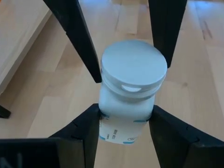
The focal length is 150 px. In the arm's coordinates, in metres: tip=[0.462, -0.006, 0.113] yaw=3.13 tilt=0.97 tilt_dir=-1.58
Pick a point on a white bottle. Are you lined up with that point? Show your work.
White bottle: at (131, 93)
Spot straight below the gripper: (126, 111)
Error right in the image ≈ 0.001 m
Error up in the image ≈ -0.003 m
Image right, in the arm's axes = (cos(yaw), sin(yaw)) = (cos(3.13), sin(3.13)) = (-1.000, 0.012)
Image up, in the arm's axes = (-sin(yaw), cos(yaw)) = (-0.012, -1.000)
Move = error right × image right + error up × image up = 0.001 × (-1.000, 0.012) + (-0.003) × (-0.012, -1.000) = (-0.001, 0.003) m
Target = tip + move = (0.462, -0.006) + (-0.001, 0.003) = (0.461, -0.003) m
Distance to move = √((-0.001)² + 0.003²) = 0.003 m
Lined up (within 0.02 m)? 0.003 < 0.02, so yes
